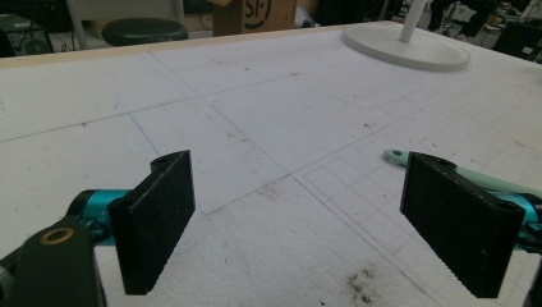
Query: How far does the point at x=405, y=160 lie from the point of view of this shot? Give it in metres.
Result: 0.213m.
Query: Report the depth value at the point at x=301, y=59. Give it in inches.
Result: About 15.0in from the camera.
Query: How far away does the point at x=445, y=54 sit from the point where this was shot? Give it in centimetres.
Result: Around 44.5cm.
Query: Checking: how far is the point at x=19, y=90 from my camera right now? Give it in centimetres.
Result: About 23.8cm from the camera.
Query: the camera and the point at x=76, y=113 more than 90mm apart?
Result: Yes
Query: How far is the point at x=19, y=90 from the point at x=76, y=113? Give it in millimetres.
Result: They're about 67mm apart.
